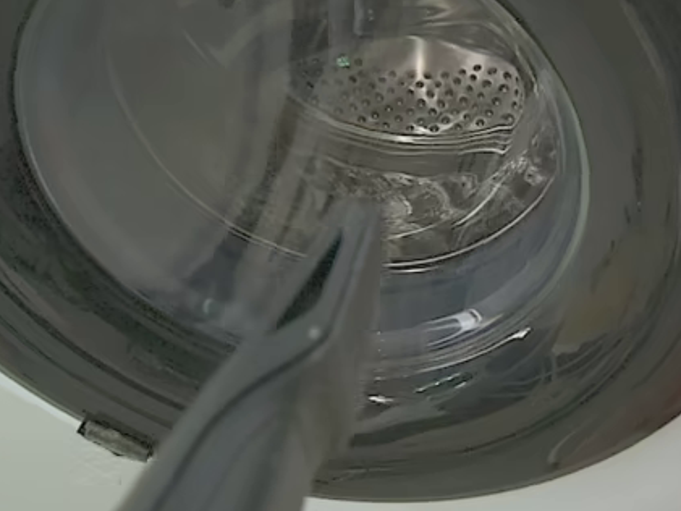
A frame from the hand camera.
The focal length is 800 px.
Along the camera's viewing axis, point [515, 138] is 44 centimeters out.
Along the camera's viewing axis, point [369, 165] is 49 centimeters out.
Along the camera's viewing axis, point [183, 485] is 8 centimeters out.
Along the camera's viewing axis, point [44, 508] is 133 centimeters out.
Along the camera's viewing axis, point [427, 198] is 49 centimeters out.
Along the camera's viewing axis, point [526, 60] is 38 centimeters out.
